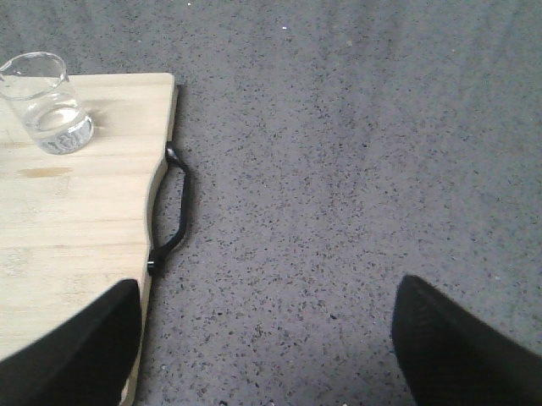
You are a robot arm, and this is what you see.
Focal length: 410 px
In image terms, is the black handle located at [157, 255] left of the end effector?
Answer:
yes
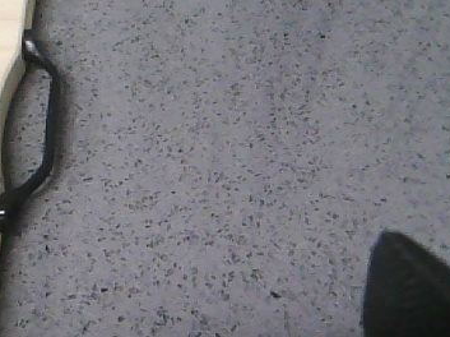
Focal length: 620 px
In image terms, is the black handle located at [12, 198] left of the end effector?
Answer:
yes
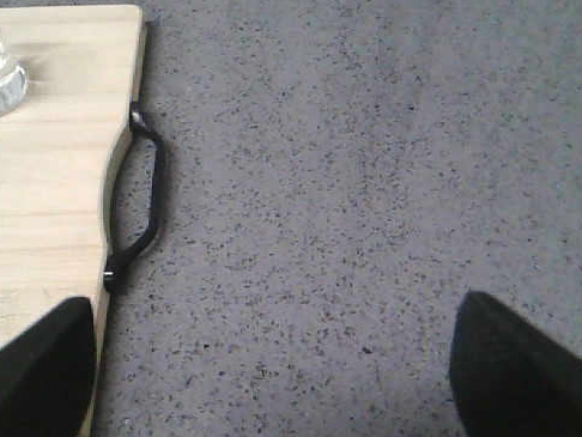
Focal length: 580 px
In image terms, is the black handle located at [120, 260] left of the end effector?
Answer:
yes
